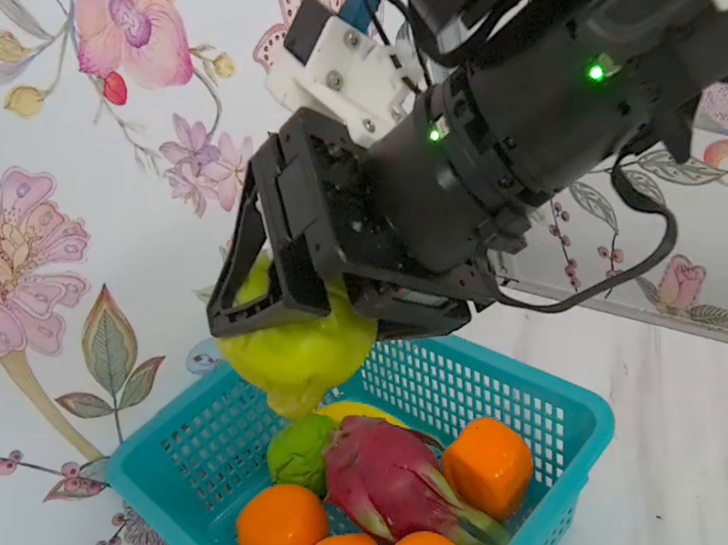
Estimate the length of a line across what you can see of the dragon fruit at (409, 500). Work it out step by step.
Real size ~ 6.6 cm
Edge pixels: (378, 537), (437, 467)
Size in pixels = sqrt((437 - 378)**2 + (537 - 467)**2) = 92 px
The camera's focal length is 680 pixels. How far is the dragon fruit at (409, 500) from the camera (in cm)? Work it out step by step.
Distance from the camera = focal length * real size / size in pixels = 680 * 6.6 / 92 = 48.8 cm
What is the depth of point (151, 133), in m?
0.534
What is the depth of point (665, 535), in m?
0.520
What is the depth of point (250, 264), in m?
0.290
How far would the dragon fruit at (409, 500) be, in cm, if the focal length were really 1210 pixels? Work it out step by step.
Distance from the camera = focal length * real size / size in pixels = 1210 * 6.6 / 92 = 86.8 cm
